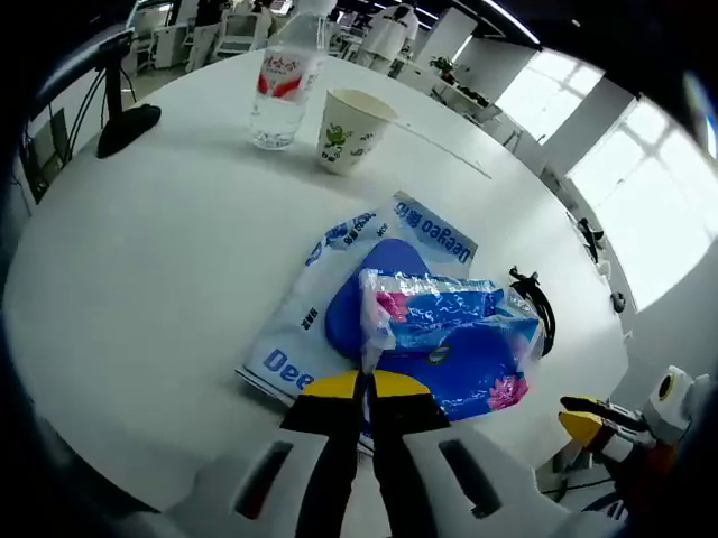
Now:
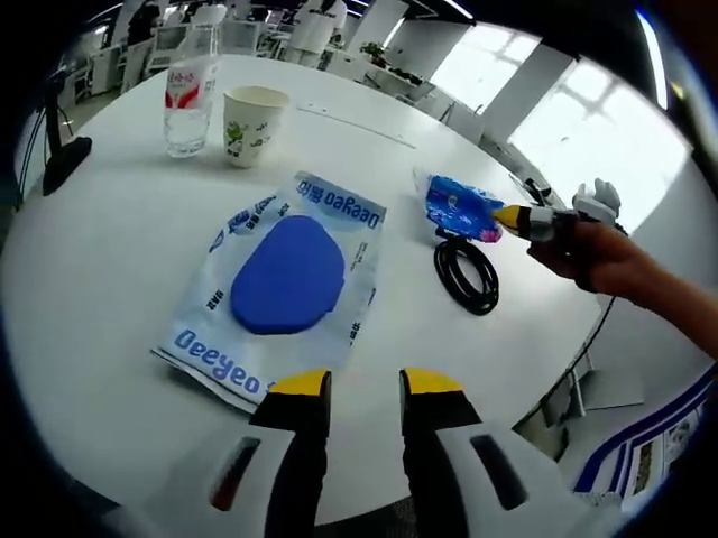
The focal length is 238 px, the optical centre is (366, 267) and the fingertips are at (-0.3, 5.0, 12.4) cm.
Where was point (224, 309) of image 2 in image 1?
[319, 331]
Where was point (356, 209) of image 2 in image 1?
[450, 241]
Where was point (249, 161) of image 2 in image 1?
[344, 169]
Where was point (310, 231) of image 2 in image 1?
[407, 258]
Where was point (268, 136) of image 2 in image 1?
[370, 147]
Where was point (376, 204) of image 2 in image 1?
[469, 240]
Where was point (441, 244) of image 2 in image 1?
[513, 285]
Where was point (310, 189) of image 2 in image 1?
[408, 213]
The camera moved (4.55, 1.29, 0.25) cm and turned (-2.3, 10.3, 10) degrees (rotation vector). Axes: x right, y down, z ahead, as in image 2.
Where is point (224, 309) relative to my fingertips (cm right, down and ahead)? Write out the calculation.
In image 1: (319, 331)
Lens distortion: too large to triangulate
Depth ≈ 13.5 cm
Right of the camera ≈ -9.4 cm
Down from the camera ≈ 2.8 cm
From the fingertips = (right, down, depth) - fingertips = (-9.4, 2.8, 13.5) - (-0.3, 5.0, 12.4) = (-9.1, -2.2, 1.1) cm
Between the fingers? no
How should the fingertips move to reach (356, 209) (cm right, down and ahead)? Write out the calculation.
In image 1: (450, 241)
Lens distortion: too large to triangulate
Depth ≈ 23.0 cm
Right of the camera ≈ -1.0 cm
Down from the camera ≈ -5.8 cm
From the fingertips = (right, down, depth) - fingertips = (-1.0, -5.8, 23.0) - (-0.3, 5.0, 12.4) = (-0.7, -10.8, 10.6) cm
Between the fingers? no
